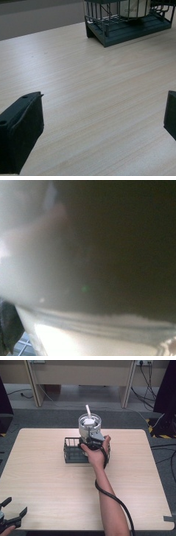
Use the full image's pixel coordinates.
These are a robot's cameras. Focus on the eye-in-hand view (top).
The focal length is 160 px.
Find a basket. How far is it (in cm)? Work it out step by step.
Location: (128, 23)
Edge pixels: (85, 23), (171, 23)
Size in the image = 171 - 85 = 86 px
True size: about 24.9 cm
Depth = focal length * true size / size in the image = 160 * 24.9 / 86 = 46.3 cm
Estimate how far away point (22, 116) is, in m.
0.073
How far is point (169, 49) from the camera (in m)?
0.356
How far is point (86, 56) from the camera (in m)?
0.365
